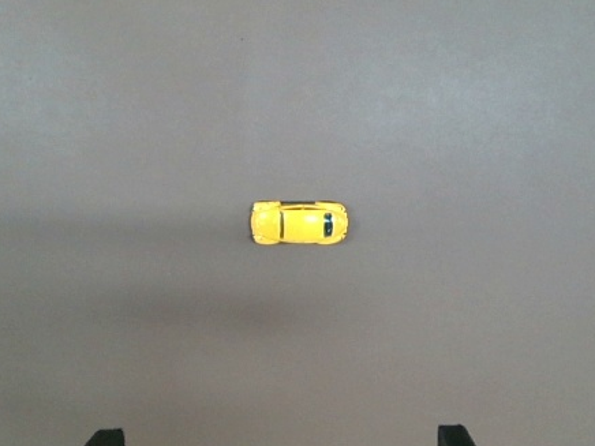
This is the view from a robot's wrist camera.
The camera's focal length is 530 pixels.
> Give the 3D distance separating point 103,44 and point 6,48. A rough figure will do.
11 centimetres.
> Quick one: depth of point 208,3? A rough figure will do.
58 centimetres.
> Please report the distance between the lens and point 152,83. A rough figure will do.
59 centimetres.
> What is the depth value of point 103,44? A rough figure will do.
59 centimetres.
